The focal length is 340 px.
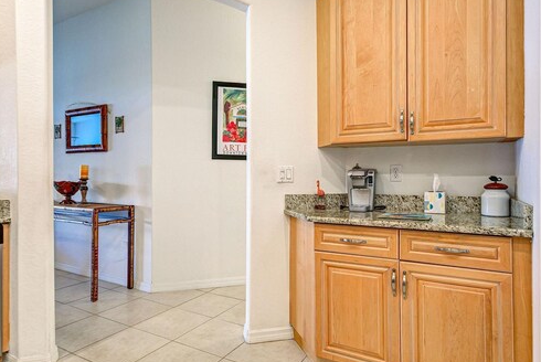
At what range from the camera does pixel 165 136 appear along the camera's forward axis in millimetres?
3346

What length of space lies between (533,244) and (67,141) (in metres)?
4.38

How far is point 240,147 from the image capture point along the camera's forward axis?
11.9 feet

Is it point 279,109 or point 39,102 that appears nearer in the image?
point 39,102

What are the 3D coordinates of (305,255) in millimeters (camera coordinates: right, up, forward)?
(214, -463, 2172)

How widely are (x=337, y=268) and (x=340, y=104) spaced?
1025 millimetres

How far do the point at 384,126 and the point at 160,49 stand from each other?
93.0 inches

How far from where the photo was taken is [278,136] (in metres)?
2.40

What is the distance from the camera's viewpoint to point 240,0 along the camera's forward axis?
2.32 meters

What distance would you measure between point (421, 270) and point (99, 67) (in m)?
3.70

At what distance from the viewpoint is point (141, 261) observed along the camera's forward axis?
11.2ft

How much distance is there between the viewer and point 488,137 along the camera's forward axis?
185cm

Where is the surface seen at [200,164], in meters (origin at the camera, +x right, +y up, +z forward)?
(-0.72, 0.17, 3.48)

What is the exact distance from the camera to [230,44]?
3578 mm

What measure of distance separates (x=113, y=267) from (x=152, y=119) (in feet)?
5.33

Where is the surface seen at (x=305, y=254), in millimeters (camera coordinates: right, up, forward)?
(214, -456, 2171)

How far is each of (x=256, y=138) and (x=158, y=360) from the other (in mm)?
1532

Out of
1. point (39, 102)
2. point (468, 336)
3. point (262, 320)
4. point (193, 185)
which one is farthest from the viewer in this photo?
point (193, 185)

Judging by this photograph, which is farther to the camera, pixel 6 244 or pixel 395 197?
pixel 395 197

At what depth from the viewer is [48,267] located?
2016 millimetres

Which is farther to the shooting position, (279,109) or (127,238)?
(127,238)

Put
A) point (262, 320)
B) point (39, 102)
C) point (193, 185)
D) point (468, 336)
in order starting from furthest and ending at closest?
point (193, 185) → point (262, 320) → point (39, 102) → point (468, 336)

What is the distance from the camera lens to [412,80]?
1.99 metres
